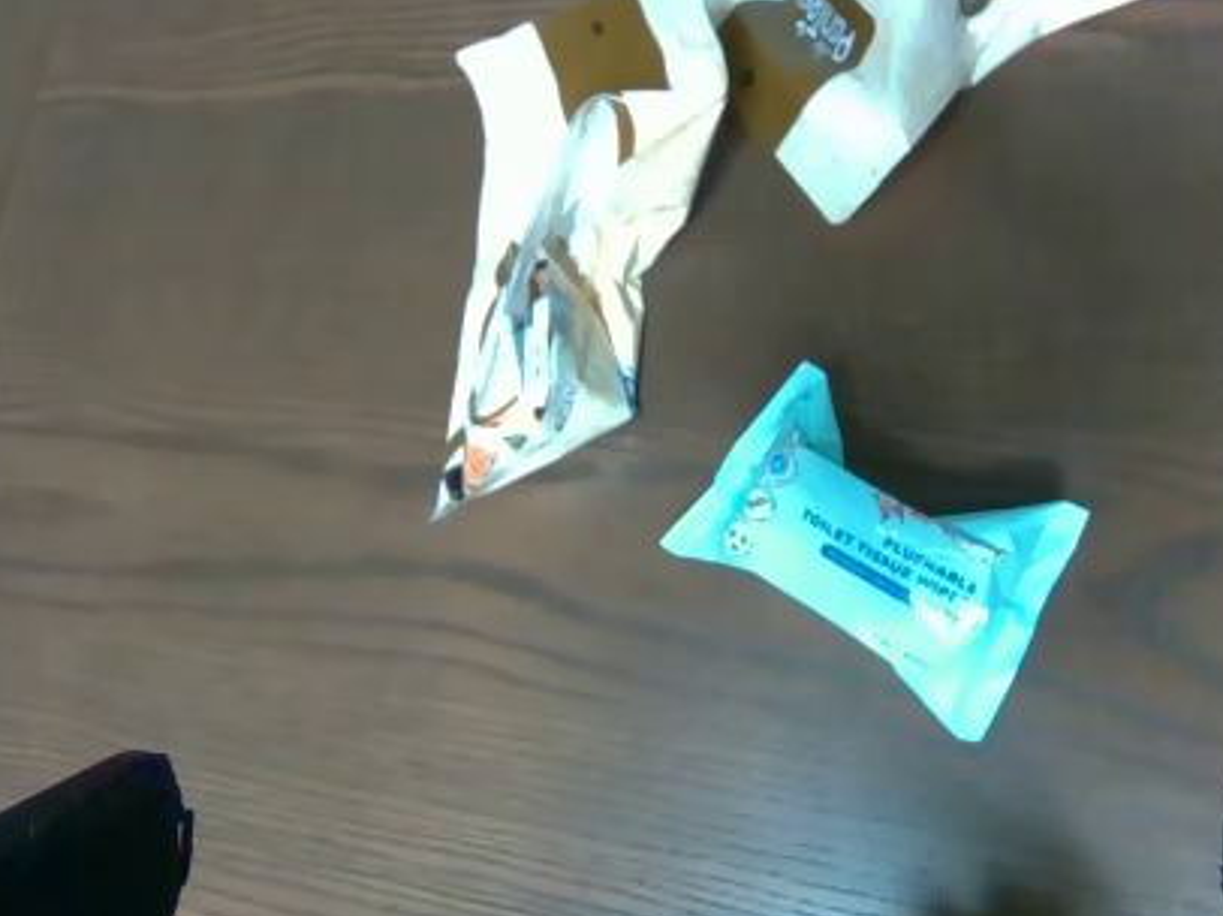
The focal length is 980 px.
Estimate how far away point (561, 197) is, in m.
0.39
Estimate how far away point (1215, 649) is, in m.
0.32
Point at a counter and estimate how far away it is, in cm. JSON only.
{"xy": [278, 796], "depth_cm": 41.5}
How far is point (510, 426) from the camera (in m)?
0.38
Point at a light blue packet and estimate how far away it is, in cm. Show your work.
Pixel: (884, 549)
Endpoints: (737, 440), (1033, 631)
Apparent size = sqrt((1033 - 737)**2 + (631 - 440)**2) = 352 px
Real size ~ 11.9 cm
Distance = focal length * real size / apparent size = 980 * 11.9 / 352 = 33.1 cm
